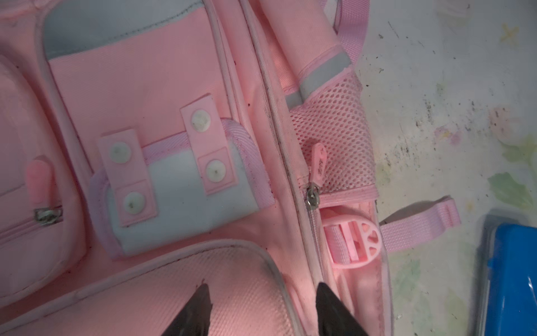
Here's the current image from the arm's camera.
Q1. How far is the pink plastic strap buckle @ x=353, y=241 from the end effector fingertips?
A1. That's about 0.073 m.

